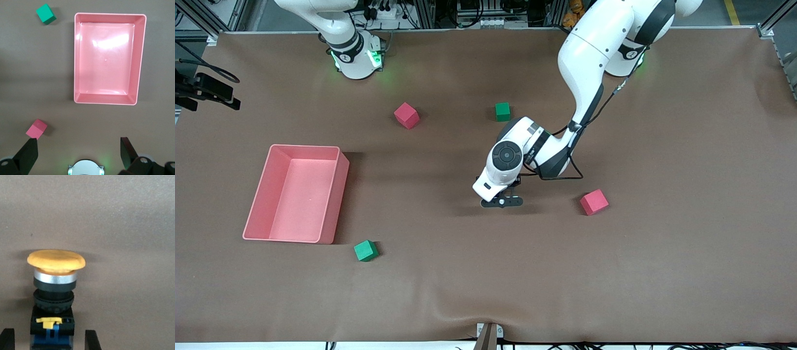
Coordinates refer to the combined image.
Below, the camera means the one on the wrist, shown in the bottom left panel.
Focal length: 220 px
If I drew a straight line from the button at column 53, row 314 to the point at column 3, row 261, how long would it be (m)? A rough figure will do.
Estimated: 0.06 m.
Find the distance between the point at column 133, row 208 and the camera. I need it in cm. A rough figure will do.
About 16 cm.
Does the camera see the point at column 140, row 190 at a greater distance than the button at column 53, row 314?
yep
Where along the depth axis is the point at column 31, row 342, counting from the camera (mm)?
Depth: 136 mm.
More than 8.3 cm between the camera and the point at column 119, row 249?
yep
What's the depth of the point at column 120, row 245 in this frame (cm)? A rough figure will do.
The camera is 17 cm from the point at column 120, row 245.
